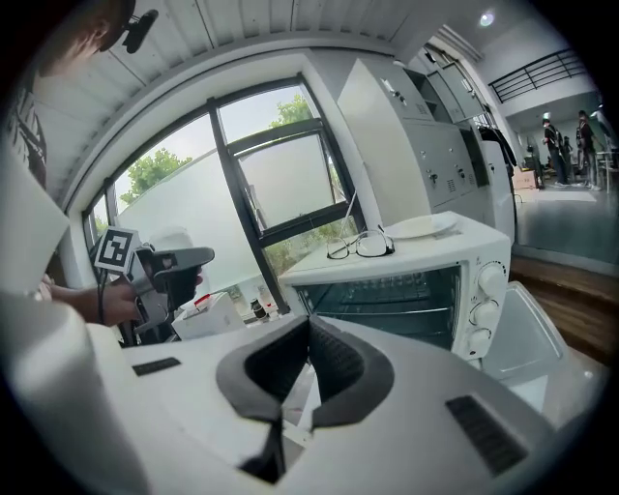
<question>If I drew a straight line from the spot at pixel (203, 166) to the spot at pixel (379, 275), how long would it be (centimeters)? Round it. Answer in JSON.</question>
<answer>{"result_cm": 152}</answer>
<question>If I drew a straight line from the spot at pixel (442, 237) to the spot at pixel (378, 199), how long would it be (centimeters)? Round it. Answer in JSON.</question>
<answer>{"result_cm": 83}</answer>
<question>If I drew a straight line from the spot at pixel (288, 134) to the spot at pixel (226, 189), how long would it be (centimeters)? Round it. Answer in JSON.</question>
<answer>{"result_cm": 71}</answer>
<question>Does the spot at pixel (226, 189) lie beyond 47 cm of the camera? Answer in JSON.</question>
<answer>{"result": true}</answer>
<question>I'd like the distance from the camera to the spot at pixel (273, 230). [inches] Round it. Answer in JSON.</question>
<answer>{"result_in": 46}</answer>
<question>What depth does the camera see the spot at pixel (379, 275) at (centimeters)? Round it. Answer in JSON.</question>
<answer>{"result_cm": 21}</answer>
